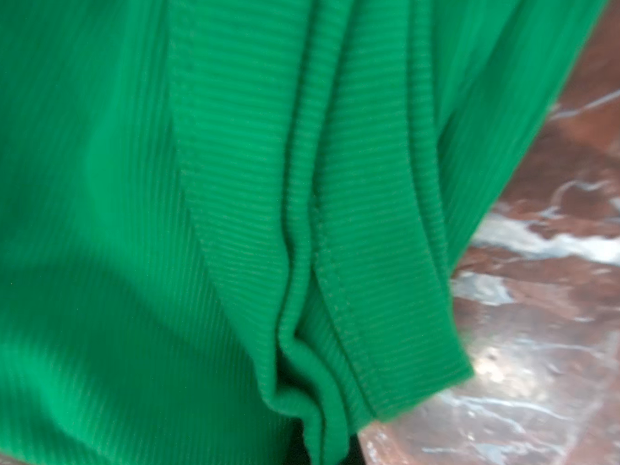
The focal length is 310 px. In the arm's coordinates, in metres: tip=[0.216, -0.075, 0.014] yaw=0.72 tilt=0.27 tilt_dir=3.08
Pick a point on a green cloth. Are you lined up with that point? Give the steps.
Green cloth: at (198, 173)
Where the gripper would land: (329, 403)
Offset right in the picture ~ -0.021 m
Offset up in the picture ~ 0.072 m
Picture right, in the arm's axes = (cos(yaw), sin(yaw)) = (cos(0.72), sin(0.72)) = (0.752, 0.659)
Picture up, in the arm's axes = (-sin(yaw), cos(yaw)) = (-0.659, 0.752)
Move = offset right * picture right + offset up * picture up = -0.021 * (0.752, 0.659) + 0.072 * (-0.659, 0.752) = (-0.063, 0.040) m
Goal = tip + move = (0.216, -0.075) + (-0.063, 0.040) = (0.153, -0.035) m
Distance to move = sqrt((-0.063)**2 + 0.040**2) = 0.075 m
Lined up (within 0.02 m)? 0.075 >= 0.02, so no
